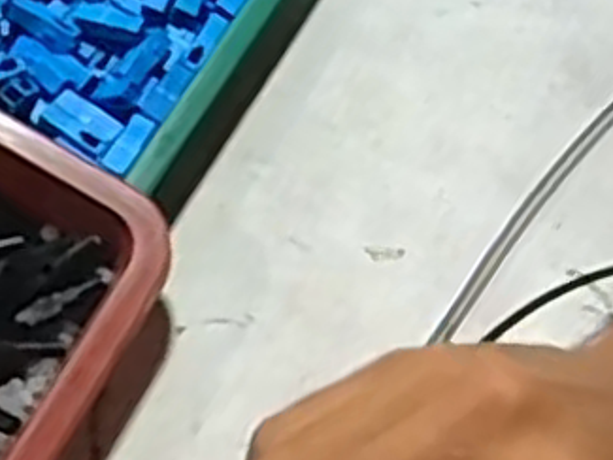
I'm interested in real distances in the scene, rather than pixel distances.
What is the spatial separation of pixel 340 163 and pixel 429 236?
48 millimetres

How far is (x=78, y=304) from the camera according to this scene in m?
0.405

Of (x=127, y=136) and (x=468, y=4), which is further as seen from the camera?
(x=468, y=4)

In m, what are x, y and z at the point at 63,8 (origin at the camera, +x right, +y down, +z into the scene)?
(-0.088, -0.082, 0.450)

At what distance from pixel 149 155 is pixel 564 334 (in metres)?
0.157

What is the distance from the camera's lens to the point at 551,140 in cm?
43.5

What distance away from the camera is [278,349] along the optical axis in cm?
40.8

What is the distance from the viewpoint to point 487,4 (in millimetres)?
478

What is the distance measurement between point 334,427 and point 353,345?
5.43 inches

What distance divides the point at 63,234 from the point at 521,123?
6.68 inches

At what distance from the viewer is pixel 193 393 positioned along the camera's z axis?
1.332 feet

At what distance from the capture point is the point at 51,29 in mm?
446

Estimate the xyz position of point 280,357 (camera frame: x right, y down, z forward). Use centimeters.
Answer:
(-0.8, 4.3, 40.6)

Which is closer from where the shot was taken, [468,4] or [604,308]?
[604,308]

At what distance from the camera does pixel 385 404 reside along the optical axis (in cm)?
26.0

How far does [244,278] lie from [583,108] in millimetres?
143

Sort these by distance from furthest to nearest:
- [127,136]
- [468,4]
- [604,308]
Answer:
[468,4] → [127,136] → [604,308]

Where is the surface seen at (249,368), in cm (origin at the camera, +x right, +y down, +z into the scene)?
(-1.8, 4.6, 40.6)

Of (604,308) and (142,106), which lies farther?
(142,106)

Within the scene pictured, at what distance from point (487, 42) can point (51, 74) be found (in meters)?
0.165

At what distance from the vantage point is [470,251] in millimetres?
418

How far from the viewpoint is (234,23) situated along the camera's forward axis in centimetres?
45.1

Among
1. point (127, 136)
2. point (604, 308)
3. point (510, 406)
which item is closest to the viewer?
point (510, 406)
